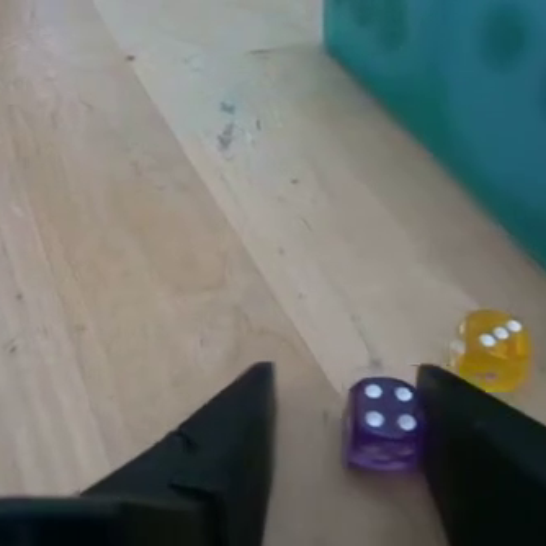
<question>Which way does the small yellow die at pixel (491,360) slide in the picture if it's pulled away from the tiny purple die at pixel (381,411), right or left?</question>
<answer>right</answer>
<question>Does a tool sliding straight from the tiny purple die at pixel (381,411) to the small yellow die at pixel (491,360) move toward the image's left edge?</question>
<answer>no</answer>
